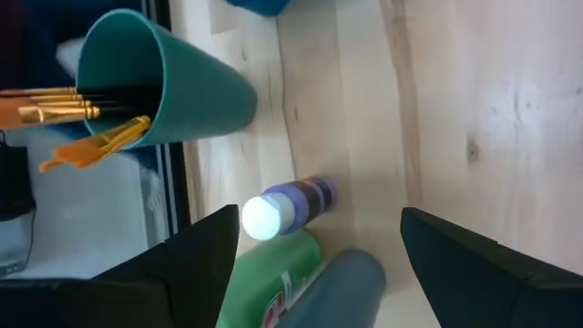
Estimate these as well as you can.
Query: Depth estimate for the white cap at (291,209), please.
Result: Close to 18.3 cm.
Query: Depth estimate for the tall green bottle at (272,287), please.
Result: Close to 18.8 cm.
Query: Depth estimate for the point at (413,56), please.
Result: Close to 22.3 cm.
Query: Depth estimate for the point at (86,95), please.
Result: Close to 19.9 cm.
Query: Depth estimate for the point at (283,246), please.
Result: Close to 22.8 cm.
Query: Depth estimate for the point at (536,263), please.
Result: Close to 6.5 cm.
